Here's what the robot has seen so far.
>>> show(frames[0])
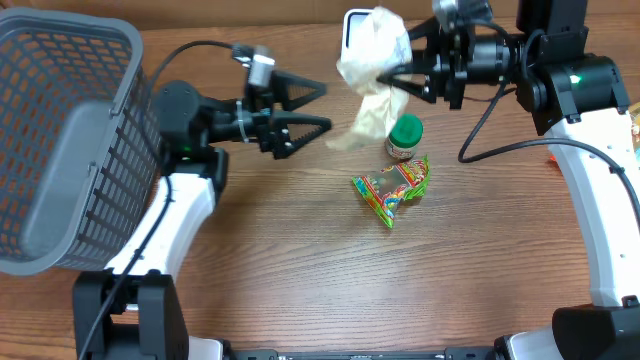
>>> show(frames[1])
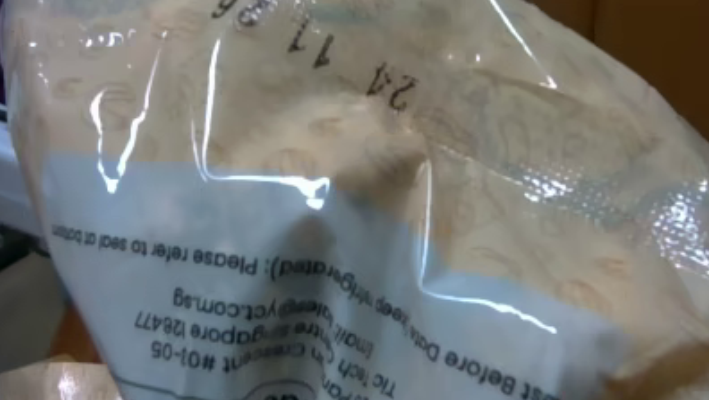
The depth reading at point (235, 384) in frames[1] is 67 millimetres.
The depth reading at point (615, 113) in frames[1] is 85 millimetres.
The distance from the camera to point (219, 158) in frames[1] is 73 millimetres.
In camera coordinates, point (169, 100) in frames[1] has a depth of 76 millimetres.
